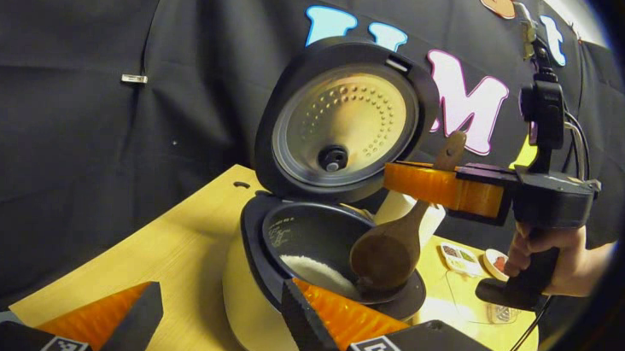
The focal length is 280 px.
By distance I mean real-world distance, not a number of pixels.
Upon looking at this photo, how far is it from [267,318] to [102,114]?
2.588 ft

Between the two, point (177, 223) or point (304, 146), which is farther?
point (177, 223)

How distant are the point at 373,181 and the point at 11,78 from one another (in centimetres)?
76.7

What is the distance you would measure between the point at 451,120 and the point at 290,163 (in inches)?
28.79

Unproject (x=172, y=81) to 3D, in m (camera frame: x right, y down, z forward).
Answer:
(-0.456, -0.366, 0.779)

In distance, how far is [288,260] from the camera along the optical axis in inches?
16.35

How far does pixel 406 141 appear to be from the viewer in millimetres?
397

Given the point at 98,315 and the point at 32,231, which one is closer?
the point at 98,315

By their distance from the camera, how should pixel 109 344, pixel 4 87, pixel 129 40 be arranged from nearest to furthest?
1. pixel 109 344
2. pixel 4 87
3. pixel 129 40

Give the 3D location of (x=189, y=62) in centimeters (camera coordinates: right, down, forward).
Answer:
(-38.9, -43.6, 77.7)

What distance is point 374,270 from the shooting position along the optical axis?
1.001 feet

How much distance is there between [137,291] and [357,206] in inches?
34.03

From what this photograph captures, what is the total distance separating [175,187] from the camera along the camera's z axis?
92.1 cm

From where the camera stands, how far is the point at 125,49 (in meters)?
0.60

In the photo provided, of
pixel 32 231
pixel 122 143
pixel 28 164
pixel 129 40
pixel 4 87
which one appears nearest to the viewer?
pixel 4 87

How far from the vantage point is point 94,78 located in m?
0.53

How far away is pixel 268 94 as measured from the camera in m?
0.83

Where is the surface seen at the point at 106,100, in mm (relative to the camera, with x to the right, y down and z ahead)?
(-594, -257, 607)

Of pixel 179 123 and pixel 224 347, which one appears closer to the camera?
pixel 224 347

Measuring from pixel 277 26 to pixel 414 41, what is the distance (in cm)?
46.6

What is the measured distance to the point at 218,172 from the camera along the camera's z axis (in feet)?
3.00

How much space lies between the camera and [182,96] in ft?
2.63

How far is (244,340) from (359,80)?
35.5 centimetres
